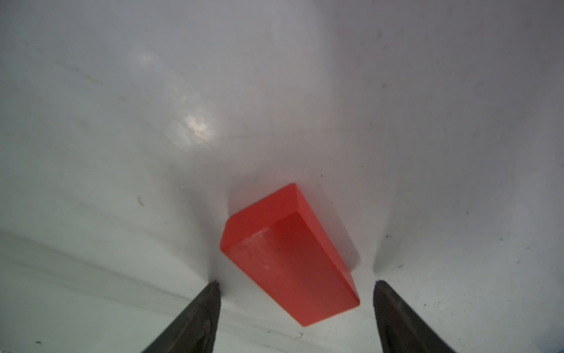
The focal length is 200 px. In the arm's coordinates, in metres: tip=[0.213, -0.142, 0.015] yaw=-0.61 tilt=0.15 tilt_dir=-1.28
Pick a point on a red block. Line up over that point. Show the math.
Red block: pixel (290, 260)
Spot straight below the gripper: (288, 288)
Error right in the picture ≈ -0.001 m
Error up in the picture ≈ 0.032 m
Picture right, in the arm's axes = (cos(yaw), sin(yaw)) = (cos(-0.61), sin(-0.61)) = (0.820, -0.573)
Picture up, in the arm's axes = (-sin(yaw), cos(yaw)) = (0.573, 0.820)
Move = error right × picture right + error up × picture up = -0.001 × (0.820, -0.573) + 0.032 × (0.573, 0.820) = (0.018, 0.027) m
Goal = tip + move = (0.213, -0.142) + (0.018, 0.027) = (0.231, -0.115) m
Length of the move = √(0.018² + 0.027²) = 0.032 m
Lined up to begin with (within 0.02 m)? 0.032 ≥ 0.02, so no
